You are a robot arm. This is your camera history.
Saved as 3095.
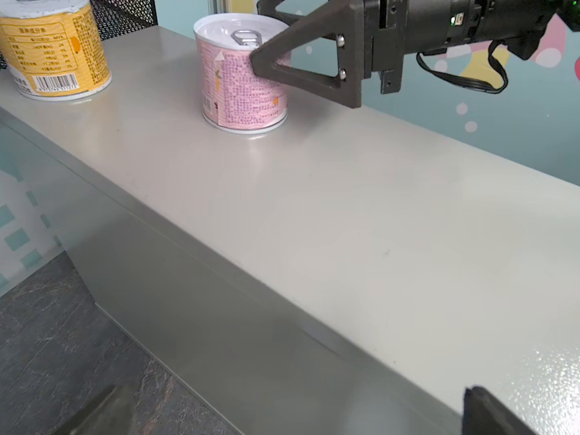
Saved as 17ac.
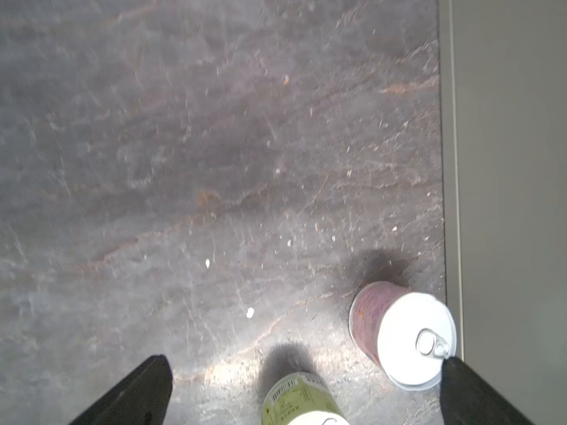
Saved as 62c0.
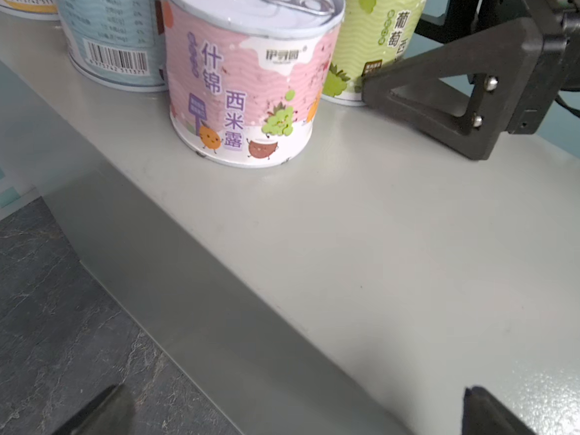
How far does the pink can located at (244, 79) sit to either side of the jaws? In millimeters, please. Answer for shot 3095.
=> 33 mm left
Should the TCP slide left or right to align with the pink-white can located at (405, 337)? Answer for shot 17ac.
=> right
